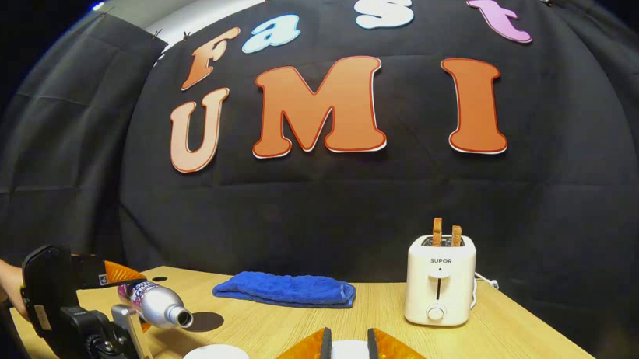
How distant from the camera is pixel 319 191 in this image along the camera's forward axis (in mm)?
620

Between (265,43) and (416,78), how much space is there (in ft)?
1.81

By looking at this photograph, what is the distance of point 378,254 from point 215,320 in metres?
0.42

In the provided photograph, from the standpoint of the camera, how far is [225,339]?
0.32 m

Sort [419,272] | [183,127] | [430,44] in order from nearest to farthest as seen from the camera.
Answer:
[419,272], [430,44], [183,127]

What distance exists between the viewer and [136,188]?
36.11 inches

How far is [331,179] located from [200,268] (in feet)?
1.88

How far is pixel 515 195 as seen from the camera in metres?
0.44

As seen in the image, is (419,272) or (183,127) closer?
(419,272)

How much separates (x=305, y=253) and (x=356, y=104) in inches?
17.95

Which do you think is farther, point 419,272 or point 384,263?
point 384,263

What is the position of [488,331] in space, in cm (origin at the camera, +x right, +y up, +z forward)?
(26.4, -26.0, 24.8)

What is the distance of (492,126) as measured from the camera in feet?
1.50

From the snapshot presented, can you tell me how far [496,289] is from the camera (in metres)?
0.40

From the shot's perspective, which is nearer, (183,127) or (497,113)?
(497,113)

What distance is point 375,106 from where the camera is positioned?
1.870ft

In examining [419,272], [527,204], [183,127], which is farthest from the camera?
[183,127]

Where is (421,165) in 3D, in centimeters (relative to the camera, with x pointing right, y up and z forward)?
(22.9, 4.1, 52.8)

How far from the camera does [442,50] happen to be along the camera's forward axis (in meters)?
0.51

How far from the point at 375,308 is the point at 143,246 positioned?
1013 mm

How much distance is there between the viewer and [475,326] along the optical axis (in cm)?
27.4

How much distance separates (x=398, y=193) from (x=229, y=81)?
70.3 cm

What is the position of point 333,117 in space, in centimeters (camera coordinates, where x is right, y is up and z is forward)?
(3.2, 17.9, 61.0)
